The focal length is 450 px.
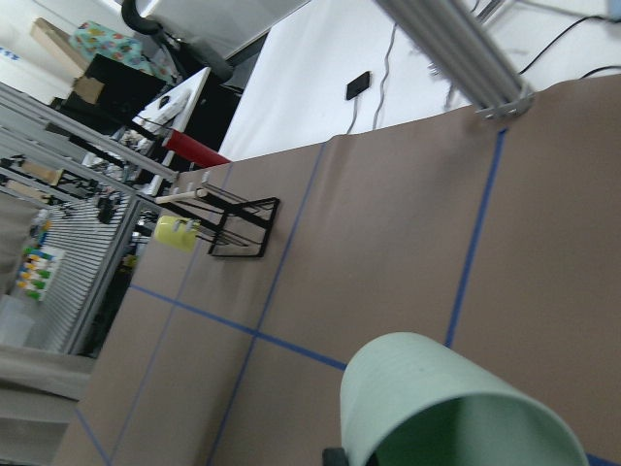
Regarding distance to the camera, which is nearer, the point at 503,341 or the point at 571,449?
the point at 571,449

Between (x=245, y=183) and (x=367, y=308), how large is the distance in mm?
576

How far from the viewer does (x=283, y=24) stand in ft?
5.26

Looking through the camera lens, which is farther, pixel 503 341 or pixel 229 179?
pixel 229 179

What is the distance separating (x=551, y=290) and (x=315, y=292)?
1.404 ft

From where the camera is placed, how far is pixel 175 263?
3.895ft

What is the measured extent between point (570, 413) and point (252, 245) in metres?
0.66

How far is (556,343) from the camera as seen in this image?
17.77 inches

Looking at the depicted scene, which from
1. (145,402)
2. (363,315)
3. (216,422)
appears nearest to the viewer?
(363,315)

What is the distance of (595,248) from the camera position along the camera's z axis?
0.46 meters

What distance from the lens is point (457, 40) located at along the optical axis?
0.52 metres

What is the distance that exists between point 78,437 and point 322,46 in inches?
49.01

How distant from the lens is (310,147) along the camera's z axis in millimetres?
981

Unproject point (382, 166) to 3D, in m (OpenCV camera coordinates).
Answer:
(0.128, -0.115, 0.796)

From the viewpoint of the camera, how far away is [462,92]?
591mm

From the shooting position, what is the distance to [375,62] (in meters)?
1.04

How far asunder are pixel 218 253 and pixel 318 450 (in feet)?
1.79

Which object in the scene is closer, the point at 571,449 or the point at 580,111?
the point at 571,449

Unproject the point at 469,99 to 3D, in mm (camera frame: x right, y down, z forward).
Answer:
(214, -178, 604)

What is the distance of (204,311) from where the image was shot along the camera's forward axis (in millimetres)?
1050

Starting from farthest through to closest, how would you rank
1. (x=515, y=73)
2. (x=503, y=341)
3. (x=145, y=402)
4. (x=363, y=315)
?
(x=145, y=402), (x=363, y=315), (x=515, y=73), (x=503, y=341)

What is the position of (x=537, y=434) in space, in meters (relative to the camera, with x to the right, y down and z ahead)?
(0.093, 0.083, 0.183)

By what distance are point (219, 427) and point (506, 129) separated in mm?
673
